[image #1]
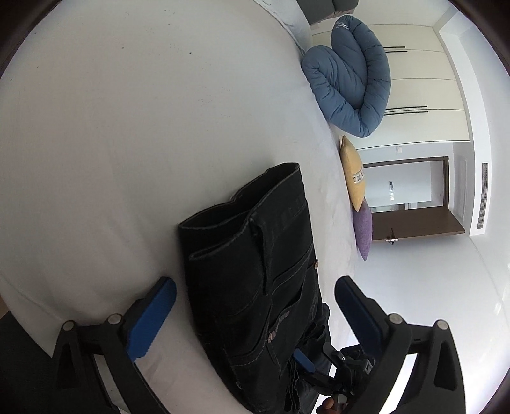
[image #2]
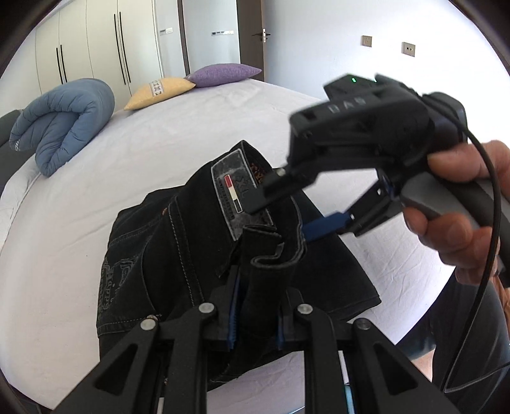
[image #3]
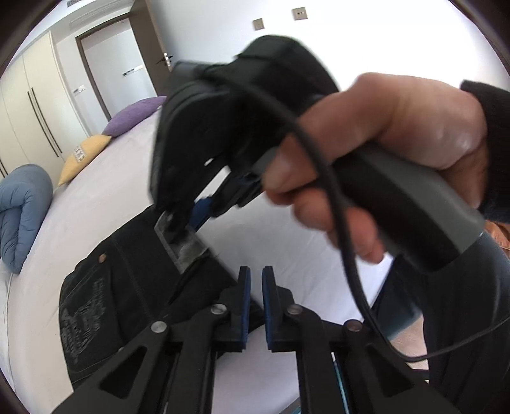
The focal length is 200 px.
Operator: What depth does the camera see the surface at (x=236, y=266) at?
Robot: 0.201 metres
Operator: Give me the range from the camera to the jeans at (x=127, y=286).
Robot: 0.186 metres
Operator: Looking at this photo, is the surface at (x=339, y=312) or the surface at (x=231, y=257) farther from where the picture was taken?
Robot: the surface at (x=231, y=257)
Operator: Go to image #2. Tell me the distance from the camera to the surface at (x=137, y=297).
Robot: 0.168 metres
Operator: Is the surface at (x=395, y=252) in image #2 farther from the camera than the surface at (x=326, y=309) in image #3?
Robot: yes
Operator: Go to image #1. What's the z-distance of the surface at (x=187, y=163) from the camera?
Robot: 0.124 metres
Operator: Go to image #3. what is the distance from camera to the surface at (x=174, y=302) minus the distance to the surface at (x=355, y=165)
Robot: 0.103 metres
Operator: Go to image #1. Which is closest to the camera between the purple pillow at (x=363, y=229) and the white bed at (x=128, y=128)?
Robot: the white bed
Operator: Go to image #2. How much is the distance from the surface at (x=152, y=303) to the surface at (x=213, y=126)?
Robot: 0.512 metres
